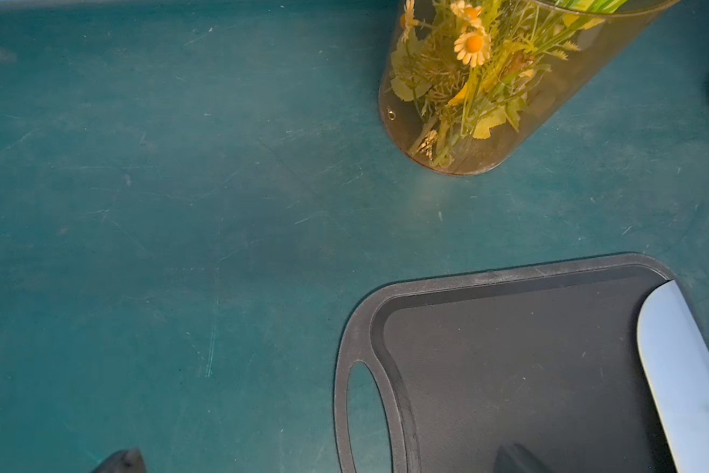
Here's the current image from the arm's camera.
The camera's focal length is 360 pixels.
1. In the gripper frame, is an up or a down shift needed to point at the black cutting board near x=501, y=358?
Down
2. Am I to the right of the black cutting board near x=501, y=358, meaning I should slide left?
No
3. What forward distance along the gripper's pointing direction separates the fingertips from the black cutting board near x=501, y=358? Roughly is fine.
Approximately 6 inches
